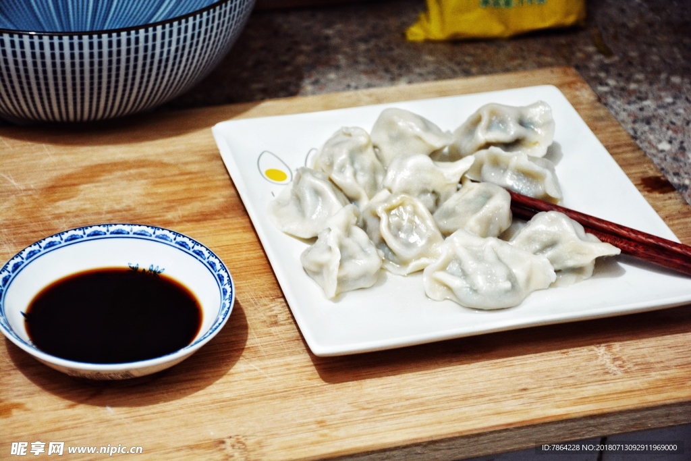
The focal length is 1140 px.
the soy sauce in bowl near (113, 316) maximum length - 8 cm.
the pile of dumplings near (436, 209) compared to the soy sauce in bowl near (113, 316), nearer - The soy sauce in bowl.
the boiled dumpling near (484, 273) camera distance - 56 cm.
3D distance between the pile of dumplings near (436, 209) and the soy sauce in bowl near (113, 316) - 19 cm.
